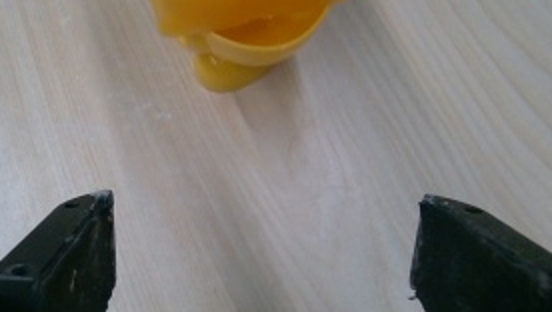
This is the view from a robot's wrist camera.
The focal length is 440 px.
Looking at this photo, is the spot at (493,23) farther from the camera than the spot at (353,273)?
Yes
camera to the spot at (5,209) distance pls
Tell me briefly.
Close to 17.7 cm.
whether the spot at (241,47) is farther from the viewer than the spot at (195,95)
No
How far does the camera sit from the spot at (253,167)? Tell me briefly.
Maybe 19.7 cm.
